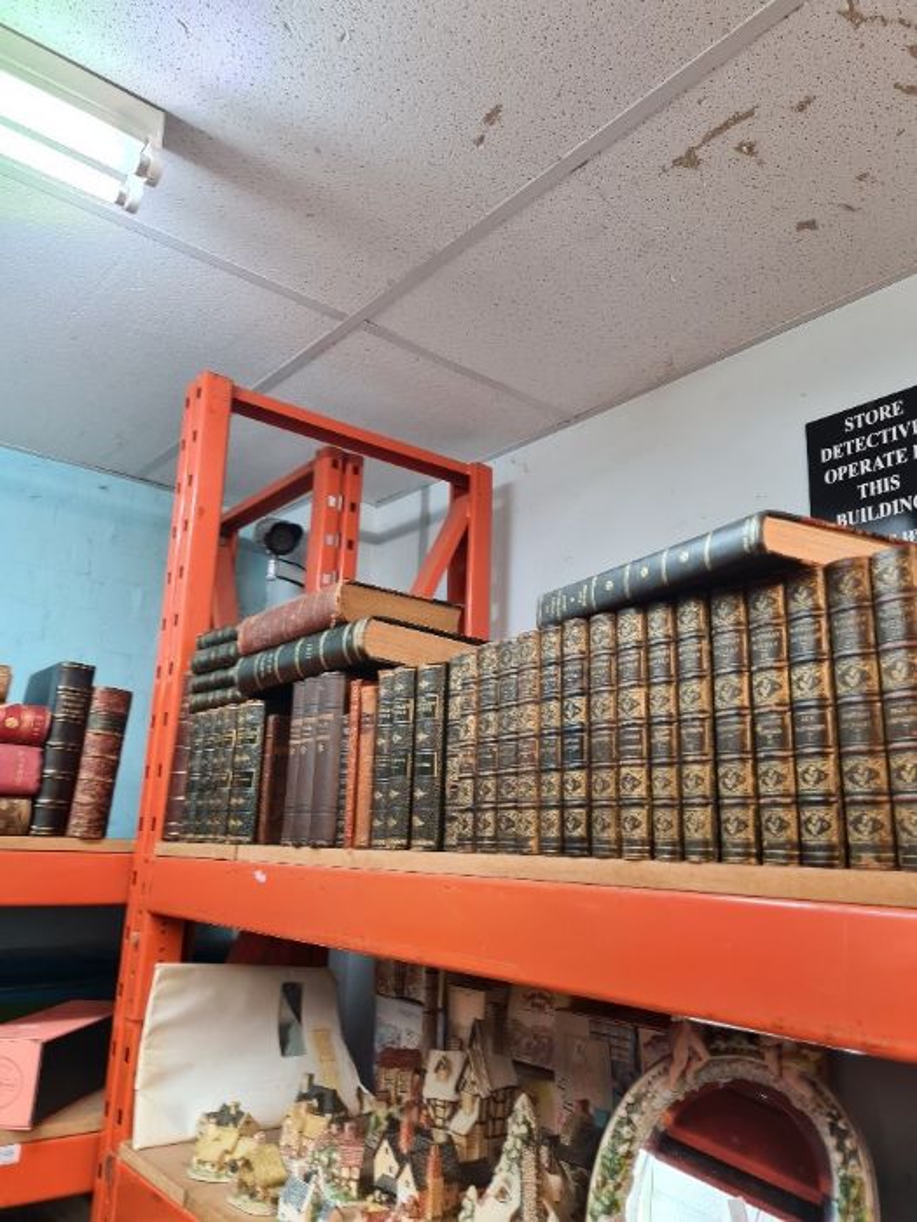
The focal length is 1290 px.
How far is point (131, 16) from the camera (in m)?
1.090
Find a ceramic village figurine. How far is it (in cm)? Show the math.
Position in the image: (220, 1142)
Endpoints: (198, 1179), (241, 1109)
Span in the image = sqrt((241 - 198)^2 + (1179 - 1109)^2) = 82 px
Real span: about 8.2 cm
Distance = focal length * real span / span in the image = 1290 * 8.2 / 82 = 129.0 cm
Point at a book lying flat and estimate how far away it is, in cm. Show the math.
Position in the image: (710, 562)
Endpoints: (538, 604), (884, 538)
Span in the image = sqrt((884 - 538)^2 + (604 - 538)^2) = 352 px
Real span: about 24.2 cm
Distance = focal length * real span / span in the image = 1290 * 24.2 / 352 = 88.7 cm
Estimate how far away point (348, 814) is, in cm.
116.8
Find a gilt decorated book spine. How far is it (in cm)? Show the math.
Position in the image: (860, 714)
Endpoints: (846, 561), (874, 868)
Span in the image = sqrt((874 - 846)^2 + (868 - 561)^2) = 308 px
Real span: about 19.7 cm
Distance = focal length * real span / span in the image = 1290 * 19.7 / 308 = 82.5 cm
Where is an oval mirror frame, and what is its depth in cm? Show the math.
Position in the image: (720, 1069)
Endpoints: (615, 1111), (849, 1121)
Span in the image = sqrt((849 - 615)^2 + (1121 - 1111)^2) = 234 px
Real span: about 20.5 cm
Distance = focal length * real span / span in the image = 1290 * 20.5 / 234 = 113.0 cm
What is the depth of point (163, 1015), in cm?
140.7
